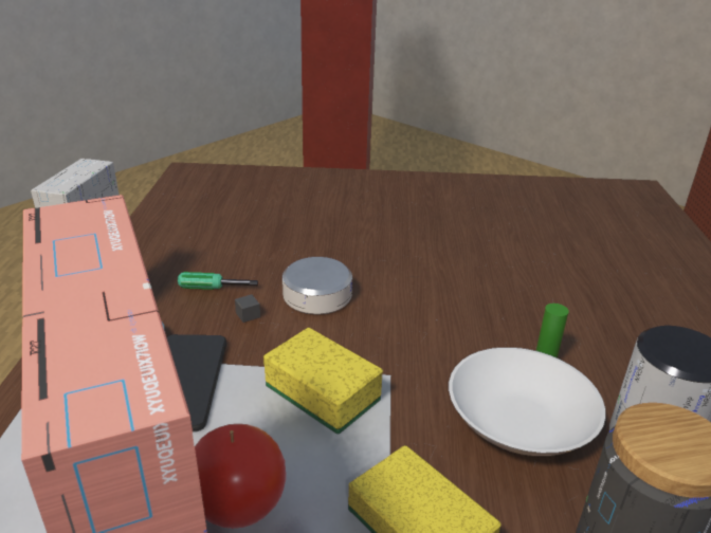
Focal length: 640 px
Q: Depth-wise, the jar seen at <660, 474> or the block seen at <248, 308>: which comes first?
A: jar
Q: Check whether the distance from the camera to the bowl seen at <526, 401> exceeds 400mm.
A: Yes
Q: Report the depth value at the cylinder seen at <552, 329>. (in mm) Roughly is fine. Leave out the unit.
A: 667
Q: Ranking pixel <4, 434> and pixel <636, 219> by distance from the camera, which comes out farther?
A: pixel <636, 219>
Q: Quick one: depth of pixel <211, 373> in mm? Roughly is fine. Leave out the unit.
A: 652
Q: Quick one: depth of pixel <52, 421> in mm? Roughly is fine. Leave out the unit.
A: 205
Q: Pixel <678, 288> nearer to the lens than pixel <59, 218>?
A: No
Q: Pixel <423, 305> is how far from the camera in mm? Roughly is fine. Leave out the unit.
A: 788
